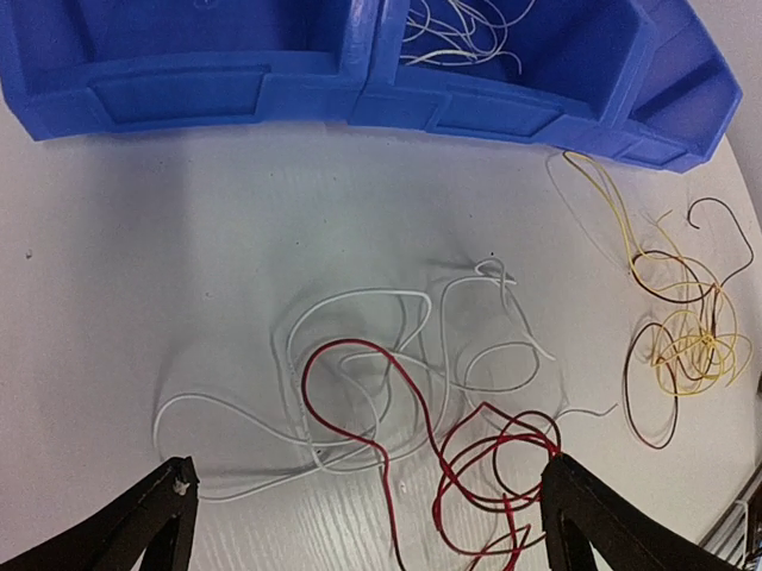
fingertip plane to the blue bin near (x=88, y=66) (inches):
3
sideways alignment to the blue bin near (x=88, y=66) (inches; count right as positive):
-4
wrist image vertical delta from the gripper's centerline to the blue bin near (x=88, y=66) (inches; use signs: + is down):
-4
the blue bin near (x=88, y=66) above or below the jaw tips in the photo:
above
